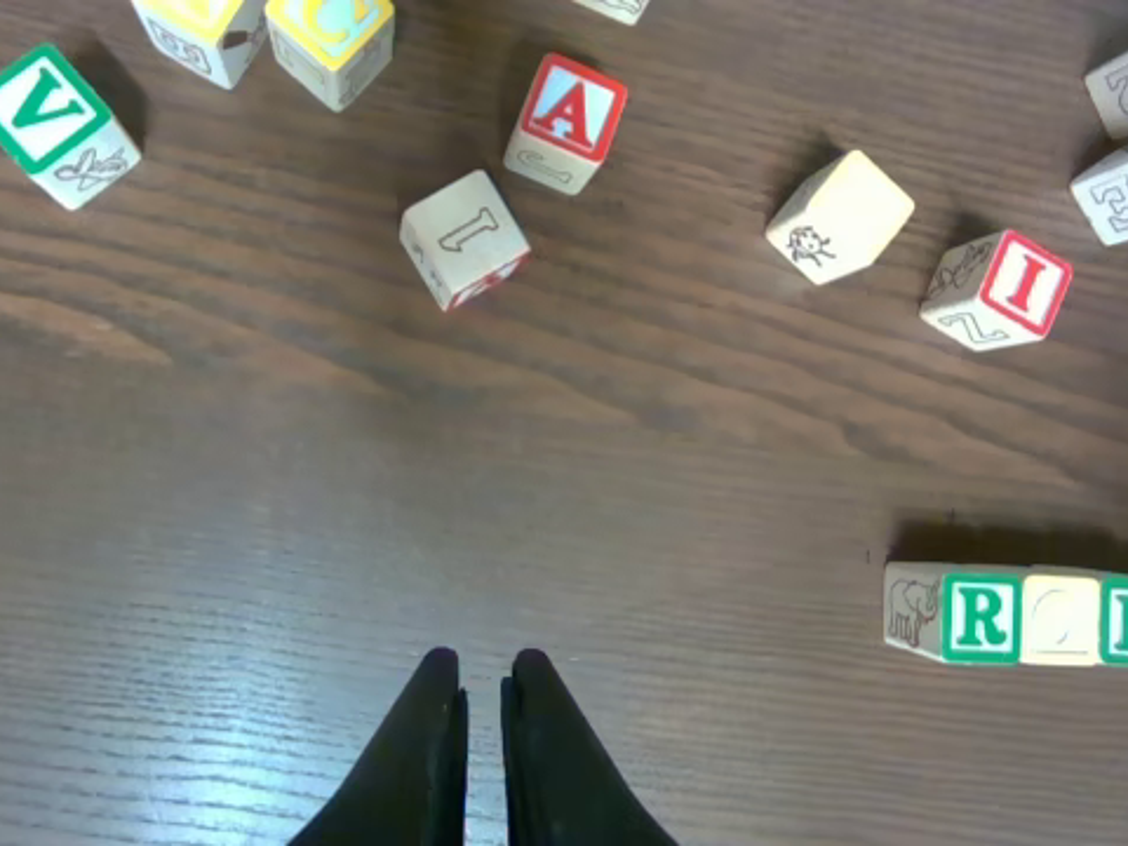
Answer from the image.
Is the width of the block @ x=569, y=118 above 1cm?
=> Yes.
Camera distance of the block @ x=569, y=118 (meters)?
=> Approximately 0.242m.
